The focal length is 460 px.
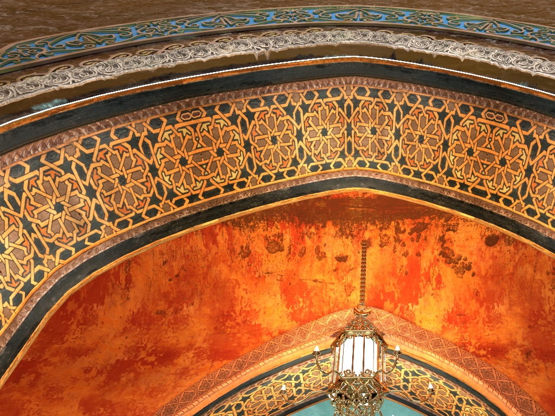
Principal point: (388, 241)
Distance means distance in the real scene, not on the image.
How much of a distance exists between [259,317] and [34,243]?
2.88m

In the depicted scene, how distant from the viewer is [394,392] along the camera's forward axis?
584 centimetres

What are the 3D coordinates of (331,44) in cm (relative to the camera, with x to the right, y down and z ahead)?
(-42, -135, 316)

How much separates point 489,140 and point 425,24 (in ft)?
4.29

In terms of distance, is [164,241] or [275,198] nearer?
[164,241]

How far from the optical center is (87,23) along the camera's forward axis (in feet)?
12.0

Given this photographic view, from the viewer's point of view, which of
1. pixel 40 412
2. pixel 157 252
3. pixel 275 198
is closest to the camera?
pixel 275 198

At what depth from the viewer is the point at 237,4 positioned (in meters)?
4.18

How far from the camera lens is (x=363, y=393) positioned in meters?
3.81

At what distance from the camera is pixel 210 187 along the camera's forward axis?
340cm

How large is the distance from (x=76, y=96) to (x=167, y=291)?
10.6ft

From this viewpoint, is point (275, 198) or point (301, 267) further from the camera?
point (301, 267)

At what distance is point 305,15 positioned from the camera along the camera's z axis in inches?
154

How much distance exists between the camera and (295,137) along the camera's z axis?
3490 millimetres

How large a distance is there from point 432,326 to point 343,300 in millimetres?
1099

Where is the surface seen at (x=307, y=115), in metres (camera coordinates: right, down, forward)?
(-0.62, -0.93, 3.41)

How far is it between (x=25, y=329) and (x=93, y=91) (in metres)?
1.43

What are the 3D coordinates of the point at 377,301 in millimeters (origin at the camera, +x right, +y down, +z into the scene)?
(-122, 716, 5472)

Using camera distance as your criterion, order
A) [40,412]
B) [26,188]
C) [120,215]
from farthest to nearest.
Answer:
[40,412], [120,215], [26,188]

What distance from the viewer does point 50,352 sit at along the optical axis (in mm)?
5061

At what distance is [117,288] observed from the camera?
17.7ft

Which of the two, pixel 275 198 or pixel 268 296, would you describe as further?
pixel 268 296

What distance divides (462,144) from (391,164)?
0.64 m
